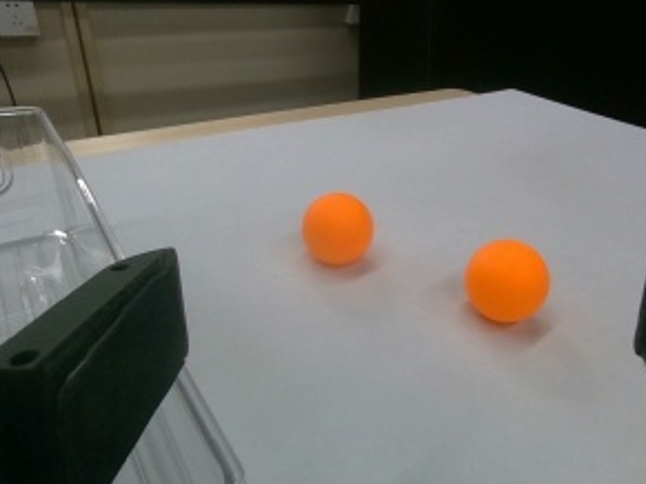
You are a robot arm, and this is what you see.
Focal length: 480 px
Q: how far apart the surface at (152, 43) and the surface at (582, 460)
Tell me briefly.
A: Approximately 1.530m.
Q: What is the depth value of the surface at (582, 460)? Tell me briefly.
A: Roughly 0.169m.
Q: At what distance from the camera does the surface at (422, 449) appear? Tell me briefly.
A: Roughly 0.173m.
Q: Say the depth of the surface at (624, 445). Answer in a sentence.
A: It's roughly 0.174m from the lens.
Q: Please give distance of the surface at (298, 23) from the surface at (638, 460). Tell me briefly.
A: Somewhere around 1.690m.
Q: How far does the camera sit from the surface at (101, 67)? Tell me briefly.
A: Looks like 1.381m.
